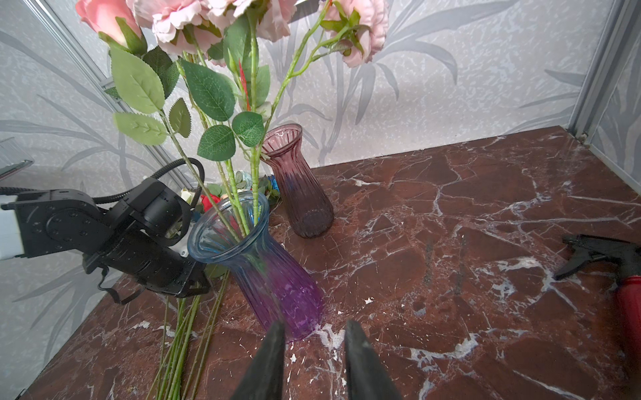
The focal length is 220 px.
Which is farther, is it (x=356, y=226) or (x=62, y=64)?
(x=62, y=64)

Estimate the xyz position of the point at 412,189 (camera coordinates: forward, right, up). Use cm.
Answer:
(50.8, 22.5, 2.5)

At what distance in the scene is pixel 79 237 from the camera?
10.70 inches

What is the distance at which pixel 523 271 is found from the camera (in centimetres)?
32.5

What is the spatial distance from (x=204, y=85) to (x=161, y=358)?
46.5cm

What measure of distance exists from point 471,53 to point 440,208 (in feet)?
1.04

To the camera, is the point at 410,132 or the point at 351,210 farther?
the point at 410,132

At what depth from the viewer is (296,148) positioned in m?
0.39

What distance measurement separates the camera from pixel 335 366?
32.0cm

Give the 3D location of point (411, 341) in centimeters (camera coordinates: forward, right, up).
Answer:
(31.1, 13.7, -18.1)

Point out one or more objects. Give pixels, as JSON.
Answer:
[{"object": "blue-to-purple glass vase", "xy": [264, 263]}]

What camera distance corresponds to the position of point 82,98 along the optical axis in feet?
2.20

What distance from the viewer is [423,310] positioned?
0.33 metres

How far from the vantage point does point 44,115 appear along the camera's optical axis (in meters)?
0.60

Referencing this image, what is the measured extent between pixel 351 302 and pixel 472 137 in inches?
19.55

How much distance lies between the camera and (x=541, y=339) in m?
0.27

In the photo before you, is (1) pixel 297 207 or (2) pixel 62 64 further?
(2) pixel 62 64

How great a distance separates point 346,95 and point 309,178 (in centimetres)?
27.9
